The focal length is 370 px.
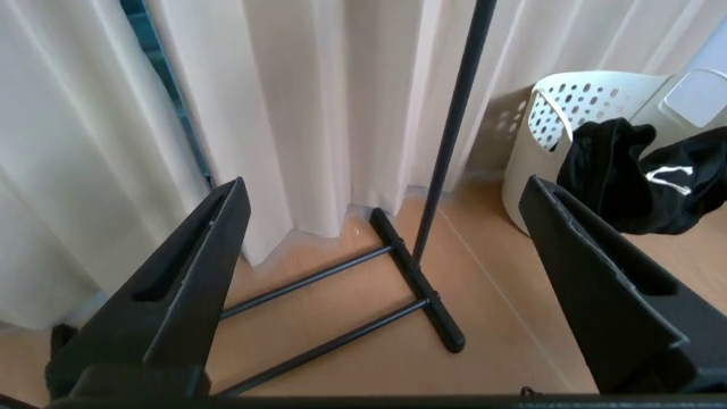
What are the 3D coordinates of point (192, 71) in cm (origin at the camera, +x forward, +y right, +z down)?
(50.2, -22.5, -18.1)

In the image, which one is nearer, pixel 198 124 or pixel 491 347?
pixel 198 124

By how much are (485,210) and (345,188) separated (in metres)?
0.43

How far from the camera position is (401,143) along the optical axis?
80.7cm

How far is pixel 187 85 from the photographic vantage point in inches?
19.89

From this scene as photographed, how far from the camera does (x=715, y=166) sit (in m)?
0.75

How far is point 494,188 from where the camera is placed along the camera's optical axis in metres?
1.14

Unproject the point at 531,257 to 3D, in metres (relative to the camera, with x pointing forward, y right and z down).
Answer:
(0.978, 0.455, 0.139)

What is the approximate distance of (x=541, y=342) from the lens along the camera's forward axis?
2.728 ft

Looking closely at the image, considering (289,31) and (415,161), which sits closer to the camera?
(289,31)

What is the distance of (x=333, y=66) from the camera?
2.081ft

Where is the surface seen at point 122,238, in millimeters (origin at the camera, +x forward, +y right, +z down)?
(703, -450, 63)

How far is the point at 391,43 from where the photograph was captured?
0.65 metres

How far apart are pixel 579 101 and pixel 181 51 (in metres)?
1.00

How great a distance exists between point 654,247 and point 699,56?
59.2cm

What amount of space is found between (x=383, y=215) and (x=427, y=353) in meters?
0.37

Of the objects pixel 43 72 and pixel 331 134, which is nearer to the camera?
pixel 43 72

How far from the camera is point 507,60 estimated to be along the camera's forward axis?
0.86 meters

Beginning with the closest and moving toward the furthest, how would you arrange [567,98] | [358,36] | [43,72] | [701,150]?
[43,72]
[358,36]
[701,150]
[567,98]

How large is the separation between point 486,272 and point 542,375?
10.23 inches

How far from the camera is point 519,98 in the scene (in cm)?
94.6

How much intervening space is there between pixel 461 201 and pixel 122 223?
0.85m

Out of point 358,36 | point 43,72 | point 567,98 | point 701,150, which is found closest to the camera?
point 43,72
